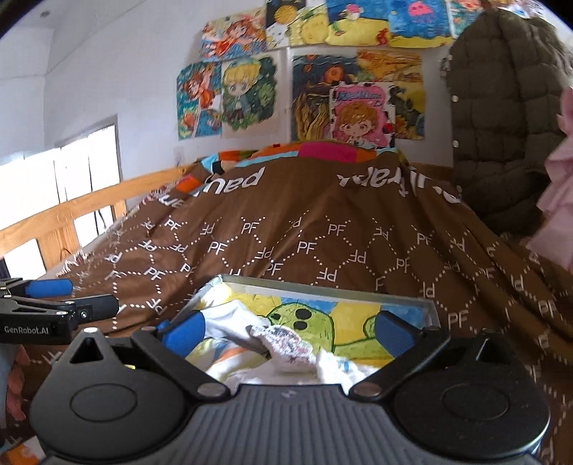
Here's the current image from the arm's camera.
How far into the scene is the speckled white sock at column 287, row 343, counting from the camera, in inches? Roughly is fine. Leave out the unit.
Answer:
12
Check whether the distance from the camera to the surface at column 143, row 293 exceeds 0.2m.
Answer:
Yes
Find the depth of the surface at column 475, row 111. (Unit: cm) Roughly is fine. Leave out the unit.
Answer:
51
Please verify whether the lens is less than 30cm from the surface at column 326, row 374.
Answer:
Yes
